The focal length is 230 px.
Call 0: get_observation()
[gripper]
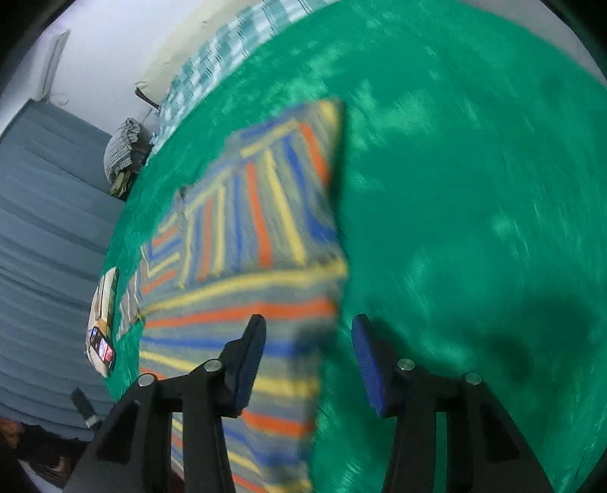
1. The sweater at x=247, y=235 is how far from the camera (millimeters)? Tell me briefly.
Roughly 187 mm from the viewpoint.
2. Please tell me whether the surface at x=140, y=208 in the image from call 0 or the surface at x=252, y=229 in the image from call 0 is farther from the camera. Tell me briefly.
The surface at x=140, y=208 in the image from call 0 is further.
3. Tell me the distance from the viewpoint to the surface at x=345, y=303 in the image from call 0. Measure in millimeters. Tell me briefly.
Somewhere near 128 mm.
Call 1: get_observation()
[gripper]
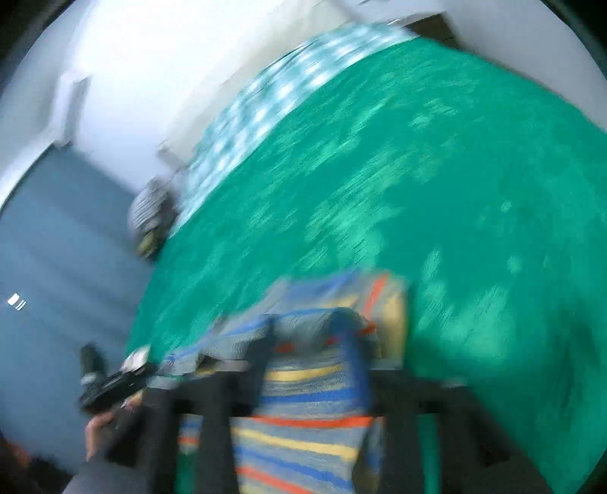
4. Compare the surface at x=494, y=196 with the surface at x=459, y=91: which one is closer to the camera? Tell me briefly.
It's the surface at x=494, y=196.
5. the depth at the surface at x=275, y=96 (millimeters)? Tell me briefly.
It's 895 mm away.
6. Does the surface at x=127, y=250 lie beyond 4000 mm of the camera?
no
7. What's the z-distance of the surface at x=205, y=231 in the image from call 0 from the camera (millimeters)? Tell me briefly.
Estimated at 237 mm.
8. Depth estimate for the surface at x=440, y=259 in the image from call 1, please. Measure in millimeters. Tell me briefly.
169 mm from the camera.
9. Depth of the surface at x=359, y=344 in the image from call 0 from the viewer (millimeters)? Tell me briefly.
Somewhere near 94 mm.
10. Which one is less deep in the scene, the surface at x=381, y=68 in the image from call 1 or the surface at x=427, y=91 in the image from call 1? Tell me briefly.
That's the surface at x=427, y=91 in the image from call 1.
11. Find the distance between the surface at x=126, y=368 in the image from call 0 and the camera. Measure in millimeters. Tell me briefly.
348 mm or so.
